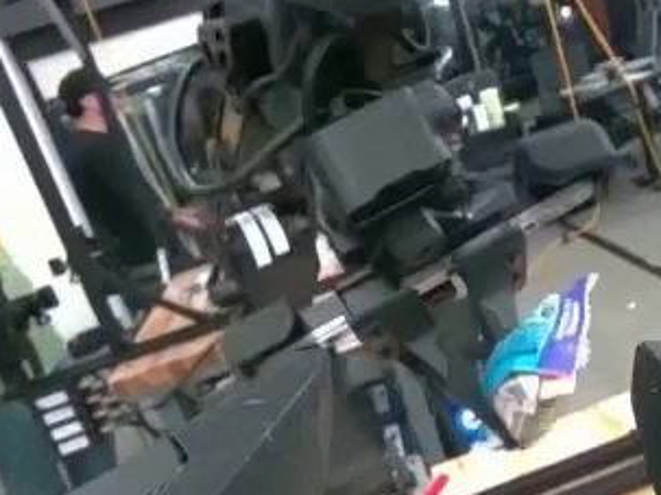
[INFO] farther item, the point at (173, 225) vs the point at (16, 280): the point at (173, 225)
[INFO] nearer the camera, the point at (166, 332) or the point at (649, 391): the point at (649, 391)
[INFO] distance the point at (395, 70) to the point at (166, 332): 1.70 meters
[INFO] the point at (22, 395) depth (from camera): 1.84 meters
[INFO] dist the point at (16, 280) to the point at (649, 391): 2.12 meters
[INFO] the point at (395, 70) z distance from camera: 0.30 meters
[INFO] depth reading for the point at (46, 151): 1.81 meters
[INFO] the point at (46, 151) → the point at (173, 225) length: 1.09 meters
